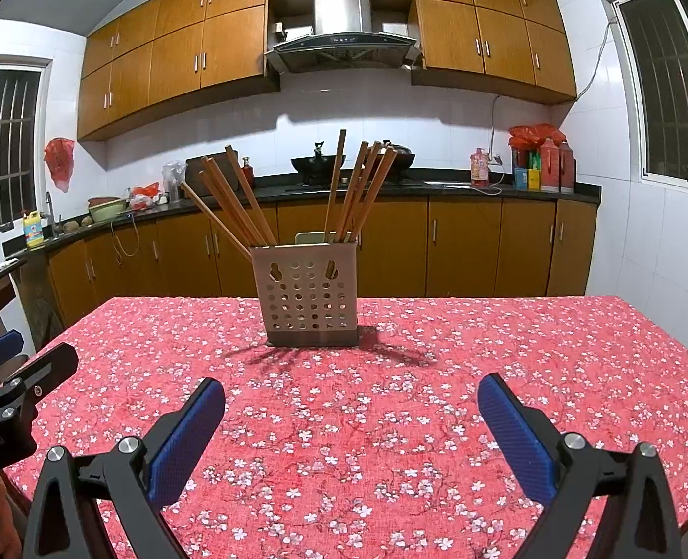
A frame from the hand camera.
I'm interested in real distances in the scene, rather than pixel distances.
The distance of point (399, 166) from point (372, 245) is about 19 inches.
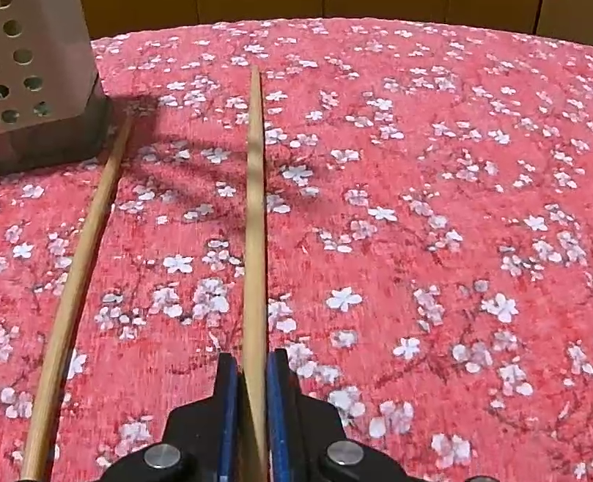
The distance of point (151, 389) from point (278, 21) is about 11 inches.
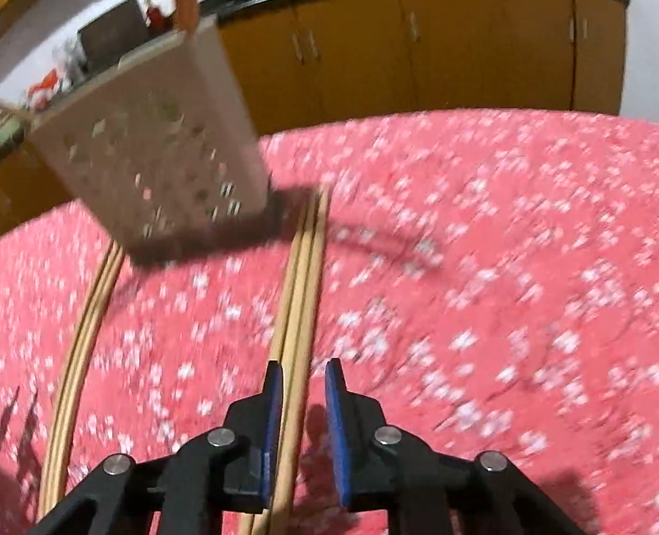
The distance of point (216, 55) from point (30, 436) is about 11 inches.
